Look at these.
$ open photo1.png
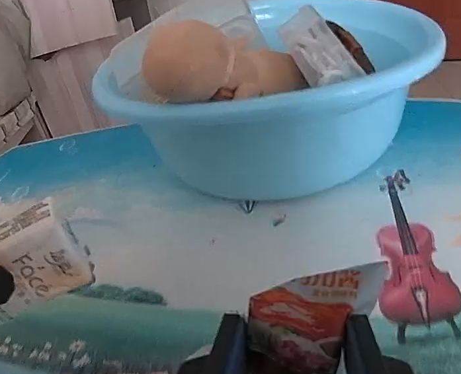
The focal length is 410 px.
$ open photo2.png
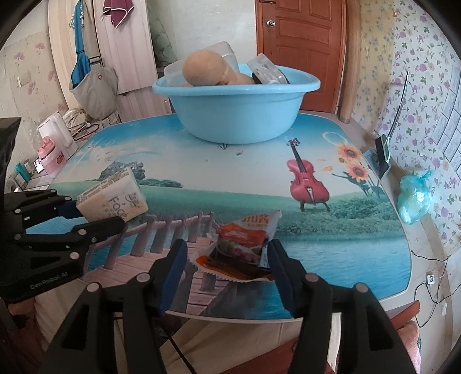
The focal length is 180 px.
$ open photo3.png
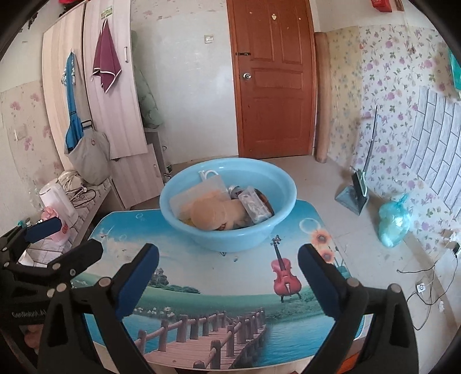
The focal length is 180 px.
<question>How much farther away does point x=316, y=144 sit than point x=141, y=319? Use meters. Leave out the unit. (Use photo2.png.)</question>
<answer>0.198</answer>
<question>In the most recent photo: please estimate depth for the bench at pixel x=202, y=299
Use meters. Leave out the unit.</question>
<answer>0.230</answer>
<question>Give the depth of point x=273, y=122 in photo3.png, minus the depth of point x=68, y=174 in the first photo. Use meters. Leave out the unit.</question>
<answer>1.237</answer>
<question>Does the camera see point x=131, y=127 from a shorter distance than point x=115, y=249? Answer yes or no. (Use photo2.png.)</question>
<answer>No</answer>
